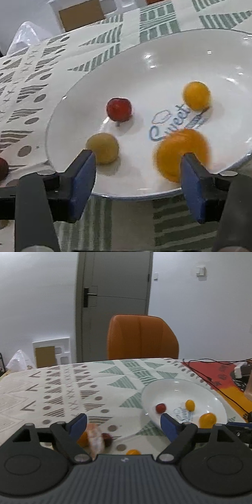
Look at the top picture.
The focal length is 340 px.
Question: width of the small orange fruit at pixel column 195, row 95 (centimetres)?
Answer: ~2.4 cm

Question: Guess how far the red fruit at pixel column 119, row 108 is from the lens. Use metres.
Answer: ~0.297 m

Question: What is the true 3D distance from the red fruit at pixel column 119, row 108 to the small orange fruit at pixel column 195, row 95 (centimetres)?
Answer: ~7.0 cm

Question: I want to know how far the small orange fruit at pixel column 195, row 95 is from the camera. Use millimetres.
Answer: ~273 mm

